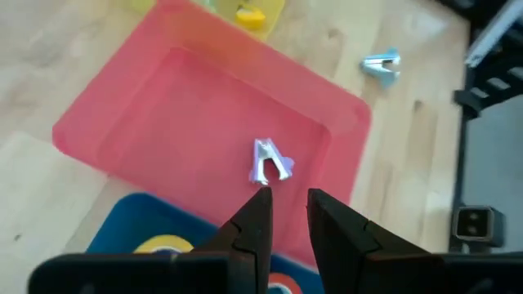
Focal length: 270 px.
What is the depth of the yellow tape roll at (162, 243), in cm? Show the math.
Real span ≈ 4.2 cm
Edges: (142, 243), (191, 244)
Span in the image = √((191 − 142)² + (244 − 243)²) = 49 px
Distance from the camera = focal length × real span / span in the image = 270 × 4.2 / 49 = 23.1 cm
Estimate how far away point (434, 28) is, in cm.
48.4
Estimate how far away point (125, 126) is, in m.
0.274
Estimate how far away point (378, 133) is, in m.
0.376
